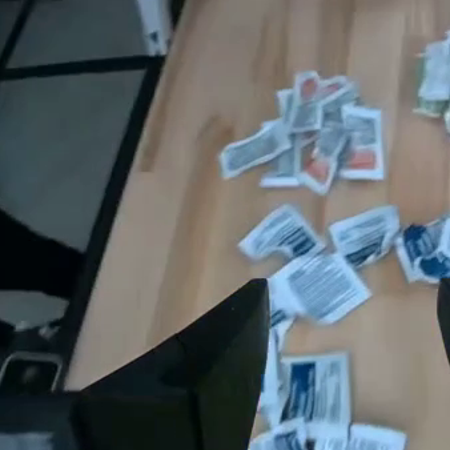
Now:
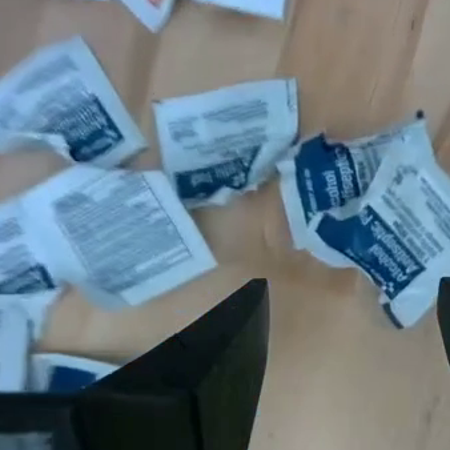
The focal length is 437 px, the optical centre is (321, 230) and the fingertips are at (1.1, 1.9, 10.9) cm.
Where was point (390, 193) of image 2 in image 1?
out of view
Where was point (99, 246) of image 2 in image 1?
[311, 294]
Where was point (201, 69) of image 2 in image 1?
[348, 207]
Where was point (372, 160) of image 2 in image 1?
[438, 231]
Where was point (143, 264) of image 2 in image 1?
[334, 300]
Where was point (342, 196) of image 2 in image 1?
[427, 250]
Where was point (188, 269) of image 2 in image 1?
[357, 299]
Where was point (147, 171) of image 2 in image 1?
[331, 254]
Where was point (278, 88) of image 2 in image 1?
[388, 209]
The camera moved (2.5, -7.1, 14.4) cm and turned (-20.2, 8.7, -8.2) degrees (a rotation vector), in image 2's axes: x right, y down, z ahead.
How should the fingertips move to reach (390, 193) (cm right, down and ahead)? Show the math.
In image 1: out of view, so can't triangulate
Estimated depth: about 14.0 cm
Right of the camera = (x - centre x) * depth / focal length = (390 - 321) * 14.0 / 437 = 2.2 cm
Down from the camera = (y - centre y) * depth / focal length = (193 - 230) * 14.0 / 437 = -1.2 cm
From the fingertips = (right, down, depth) - fingertips = (2.2, -1.2, 14.0) - (1.1, 1.9, 10.9) = (1.1, -3.1, 3.1) cm
Between the fingers? no
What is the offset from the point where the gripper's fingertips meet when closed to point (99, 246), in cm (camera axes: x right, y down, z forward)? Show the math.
In image 1: (311, 294)
Lens distortion: small
Corrected for the turn = (311, 294) rotated by (20.2, -8.7, 8.2) degrees = (245, 131)
Disparity in x = 245 - 99 = 146 px
Pixels from centre = 245 - 321 = -76 px
Depth = (focal length * move right - pixels from centre * move ahead) / disparity = (437 * 2.5 - (-76) * 14.4) / 146 = (1092.5 - (-1094.4)) / 146 = 2186.9 / 146 = 15.0 cm
Right of the camera = (x - centre x) * depth / focal length = (99 - 321) * 15.0 / 437 = -7.6 cm
Down from the camera = (y - centre y) * depth / focal length = (246 - 230) * 15.0 / 437 = 0.5 cm
From the fingertips = (right, down, depth) - fingertips = (-7.6, 0.5, 15.0) - (1.1, 1.9, 10.9) = (-8.7, -1.4, 4.1) cm
Between the fingers? no
